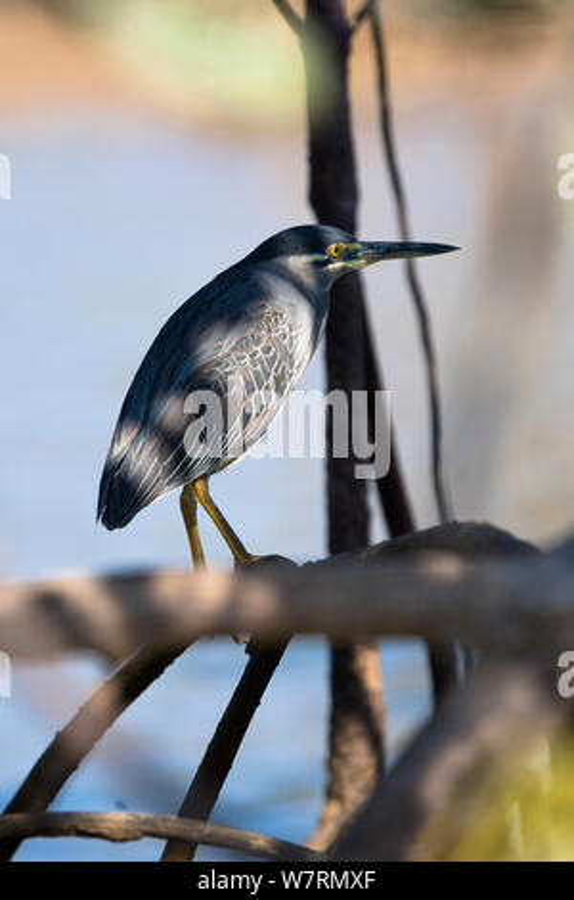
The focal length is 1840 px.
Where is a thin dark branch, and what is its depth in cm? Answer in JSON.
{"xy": [224, 747], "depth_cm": 114.3}
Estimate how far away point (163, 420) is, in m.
1.427
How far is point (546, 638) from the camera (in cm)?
75.1
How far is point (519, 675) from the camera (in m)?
0.750
